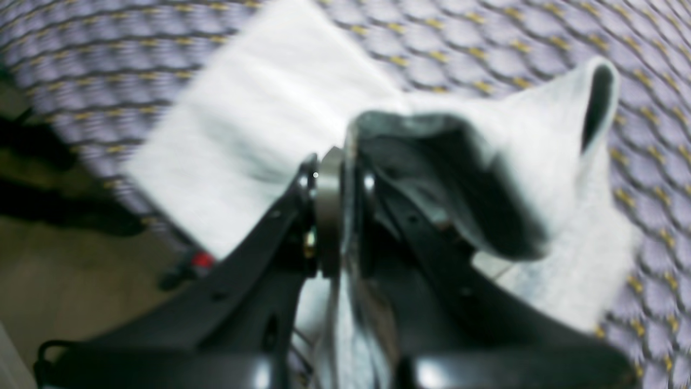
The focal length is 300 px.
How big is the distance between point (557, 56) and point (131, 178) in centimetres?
31.3

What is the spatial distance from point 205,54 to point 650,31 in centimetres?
31.4

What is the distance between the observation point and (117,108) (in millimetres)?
224

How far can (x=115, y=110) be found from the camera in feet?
0.733

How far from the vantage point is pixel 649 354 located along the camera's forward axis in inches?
7.09

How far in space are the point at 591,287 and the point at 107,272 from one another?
109.1cm

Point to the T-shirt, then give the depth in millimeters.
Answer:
[259,119], 213 millimeters

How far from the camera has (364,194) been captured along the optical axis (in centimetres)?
9.4

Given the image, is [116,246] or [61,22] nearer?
[61,22]

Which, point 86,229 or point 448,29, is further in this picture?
point 86,229

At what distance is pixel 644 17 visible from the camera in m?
0.197

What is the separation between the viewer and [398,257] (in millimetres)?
78

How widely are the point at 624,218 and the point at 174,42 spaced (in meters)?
0.341

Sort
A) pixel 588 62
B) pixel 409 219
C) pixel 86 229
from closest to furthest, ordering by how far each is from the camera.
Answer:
pixel 409 219, pixel 588 62, pixel 86 229

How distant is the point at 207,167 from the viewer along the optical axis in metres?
0.214

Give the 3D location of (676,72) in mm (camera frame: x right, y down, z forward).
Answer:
(221, -82, 194)

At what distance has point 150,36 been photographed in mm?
229

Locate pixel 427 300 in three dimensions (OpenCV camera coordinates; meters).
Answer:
(0.017, 0.022, 0.061)
